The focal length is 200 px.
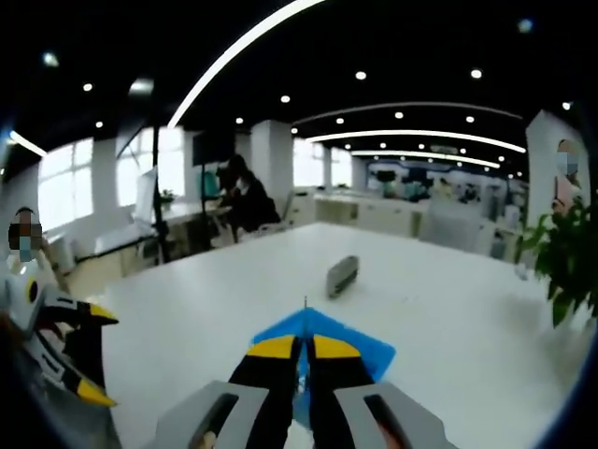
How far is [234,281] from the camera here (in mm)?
521

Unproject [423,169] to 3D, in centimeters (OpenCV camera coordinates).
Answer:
(328.2, -185.5, 434.3)

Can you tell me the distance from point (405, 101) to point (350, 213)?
2475 millimetres

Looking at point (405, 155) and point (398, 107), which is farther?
point (405, 155)

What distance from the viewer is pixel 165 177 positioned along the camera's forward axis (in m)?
3.380

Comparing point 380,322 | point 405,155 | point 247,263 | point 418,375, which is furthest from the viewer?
point 405,155

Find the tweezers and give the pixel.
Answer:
[305, 316]

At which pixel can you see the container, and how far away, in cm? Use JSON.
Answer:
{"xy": [376, 354], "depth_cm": 23.5}

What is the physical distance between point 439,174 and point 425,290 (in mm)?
5274

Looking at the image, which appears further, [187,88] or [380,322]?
[187,88]

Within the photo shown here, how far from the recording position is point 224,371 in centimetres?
23.6

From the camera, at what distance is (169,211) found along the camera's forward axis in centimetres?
222.7

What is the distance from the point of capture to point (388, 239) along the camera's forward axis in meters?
0.891

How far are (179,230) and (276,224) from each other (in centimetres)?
159.1

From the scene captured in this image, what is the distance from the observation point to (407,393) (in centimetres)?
18.4

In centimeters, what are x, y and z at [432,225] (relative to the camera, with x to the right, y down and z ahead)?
(99.1, -9.9, 126.4)

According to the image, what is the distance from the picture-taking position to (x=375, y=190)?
16.501 feet

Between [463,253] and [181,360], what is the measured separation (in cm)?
104.8

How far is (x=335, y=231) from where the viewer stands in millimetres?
1037
